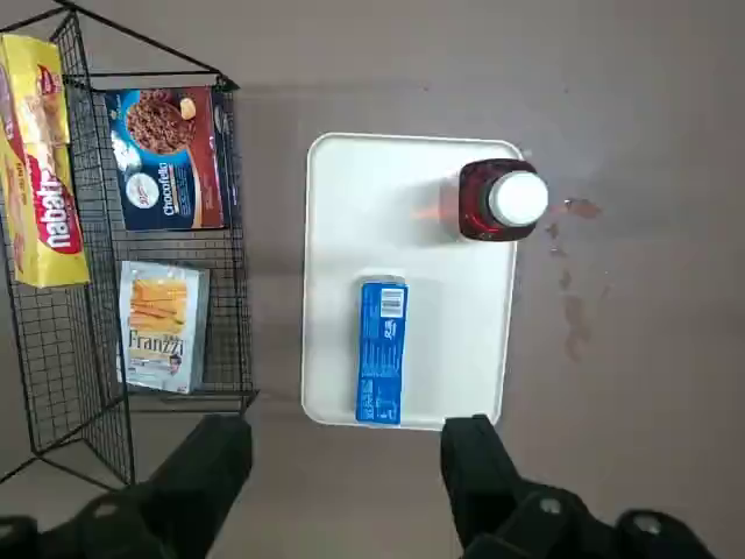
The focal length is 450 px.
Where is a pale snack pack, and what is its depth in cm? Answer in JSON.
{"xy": [162, 326], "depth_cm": 55.0}
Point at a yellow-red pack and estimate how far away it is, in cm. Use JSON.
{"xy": [41, 162], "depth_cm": 35.5}
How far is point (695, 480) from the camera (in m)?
0.617
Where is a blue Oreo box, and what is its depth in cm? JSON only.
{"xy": [381, 348], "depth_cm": 53.5}
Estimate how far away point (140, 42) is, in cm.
54.9
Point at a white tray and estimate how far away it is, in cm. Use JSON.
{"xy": [448, 326], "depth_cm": 59.2}
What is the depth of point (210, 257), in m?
0.586
